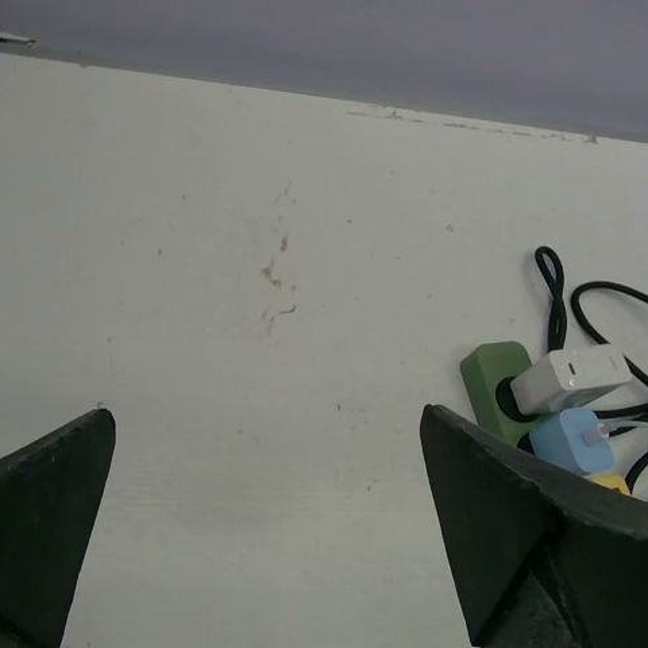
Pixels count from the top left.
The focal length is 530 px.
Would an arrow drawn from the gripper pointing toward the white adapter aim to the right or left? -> Right
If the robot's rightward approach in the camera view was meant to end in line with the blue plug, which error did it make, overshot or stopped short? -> Stopped short
